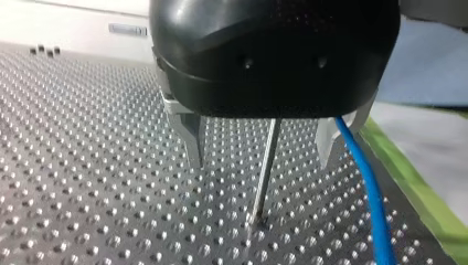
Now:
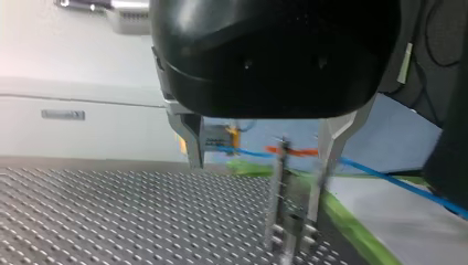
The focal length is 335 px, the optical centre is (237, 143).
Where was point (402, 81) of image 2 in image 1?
out of view
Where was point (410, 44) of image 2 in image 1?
out of view
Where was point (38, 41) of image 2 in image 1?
out of view
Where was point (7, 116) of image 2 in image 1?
[80, 28]
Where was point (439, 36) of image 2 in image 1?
out of view
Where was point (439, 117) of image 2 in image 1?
out of view
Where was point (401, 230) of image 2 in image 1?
[431, 149]
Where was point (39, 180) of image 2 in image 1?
[101, 71]
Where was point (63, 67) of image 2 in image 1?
out of view
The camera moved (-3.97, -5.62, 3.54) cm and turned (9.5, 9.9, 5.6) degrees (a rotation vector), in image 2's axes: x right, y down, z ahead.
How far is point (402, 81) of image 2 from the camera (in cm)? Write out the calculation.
In image 1: out of view, so can't triangulate
Estimated depth ≈ 110.6 cm
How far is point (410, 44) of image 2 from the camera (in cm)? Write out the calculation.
In image 1: out of view, so can't triangulate
Estimated depth ≈ 107.8 cm
